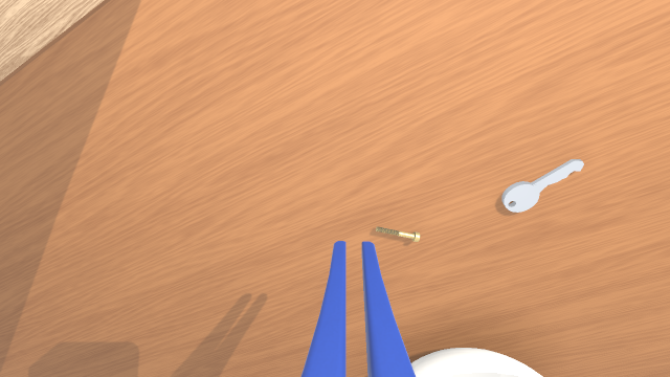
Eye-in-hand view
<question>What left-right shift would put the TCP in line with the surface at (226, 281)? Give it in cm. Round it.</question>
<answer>Close to 8 cm left.</answer>
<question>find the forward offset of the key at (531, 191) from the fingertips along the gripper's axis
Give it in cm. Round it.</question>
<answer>6 cm more.</answer>
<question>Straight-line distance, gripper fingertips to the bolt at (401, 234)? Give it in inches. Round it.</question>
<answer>Approximately 3 in.</answer>
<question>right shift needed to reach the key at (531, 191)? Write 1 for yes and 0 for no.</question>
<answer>1</answer>
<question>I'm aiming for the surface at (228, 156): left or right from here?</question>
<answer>The answer is left.</answer>
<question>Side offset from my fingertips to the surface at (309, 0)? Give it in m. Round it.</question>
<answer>Maybe 0.02 m left.</answer>
